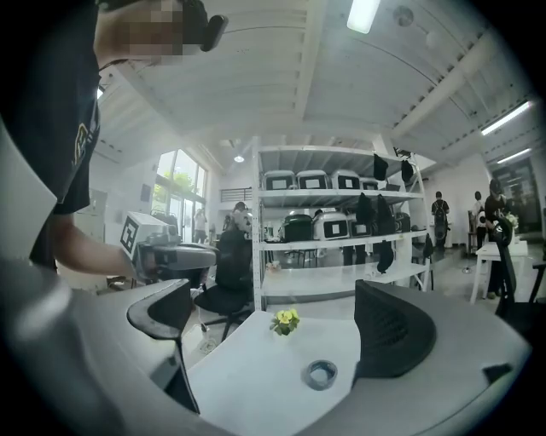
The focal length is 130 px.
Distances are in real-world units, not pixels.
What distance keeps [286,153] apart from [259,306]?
133.3 centimetres

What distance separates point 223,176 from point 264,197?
5.754 metres

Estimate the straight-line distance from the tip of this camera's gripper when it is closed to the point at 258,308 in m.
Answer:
1.034

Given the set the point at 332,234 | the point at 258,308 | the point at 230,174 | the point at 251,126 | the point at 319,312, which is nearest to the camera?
the point at 258,308

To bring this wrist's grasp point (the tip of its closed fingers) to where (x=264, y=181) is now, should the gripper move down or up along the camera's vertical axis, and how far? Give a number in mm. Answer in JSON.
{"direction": "up", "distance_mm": 388}

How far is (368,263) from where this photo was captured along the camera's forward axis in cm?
150.9

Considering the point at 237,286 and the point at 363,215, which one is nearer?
the point at 363,215

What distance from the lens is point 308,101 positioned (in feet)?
4.559

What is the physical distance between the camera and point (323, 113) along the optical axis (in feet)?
5.183

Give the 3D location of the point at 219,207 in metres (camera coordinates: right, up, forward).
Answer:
(-2.496, 0.582, 5.886)

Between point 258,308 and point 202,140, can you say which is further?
point 202,140

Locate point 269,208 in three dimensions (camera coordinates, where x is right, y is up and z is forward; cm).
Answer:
(-3.8, 14.1, 159.2)

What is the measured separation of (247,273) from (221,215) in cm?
502.0

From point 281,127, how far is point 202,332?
9.352 feet

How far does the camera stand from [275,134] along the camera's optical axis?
1.731m

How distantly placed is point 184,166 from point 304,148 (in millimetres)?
4855

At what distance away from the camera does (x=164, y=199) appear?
3.262 metres

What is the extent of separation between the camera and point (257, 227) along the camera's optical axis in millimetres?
976

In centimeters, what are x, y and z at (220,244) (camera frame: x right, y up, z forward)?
(-63.8, -31.3, 152.2)

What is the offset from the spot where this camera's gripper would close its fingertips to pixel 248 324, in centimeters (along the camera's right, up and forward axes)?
(-10.9, -46.3, 42.4)

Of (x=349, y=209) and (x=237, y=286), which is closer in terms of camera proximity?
(x=237, y=286)

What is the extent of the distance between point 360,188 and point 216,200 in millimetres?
5946

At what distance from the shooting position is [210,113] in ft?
4.835

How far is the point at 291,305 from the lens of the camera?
1456mm

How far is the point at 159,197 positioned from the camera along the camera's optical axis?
307.3cm

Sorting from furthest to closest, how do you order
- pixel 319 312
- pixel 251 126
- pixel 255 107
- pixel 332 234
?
1. pixel 251 126
2. pixel 255 107
3. pixel 319 312
4. pixel 332 234

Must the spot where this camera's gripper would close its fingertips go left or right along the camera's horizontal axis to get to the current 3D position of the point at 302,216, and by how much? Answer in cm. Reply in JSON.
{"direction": "right", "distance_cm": 28.7}
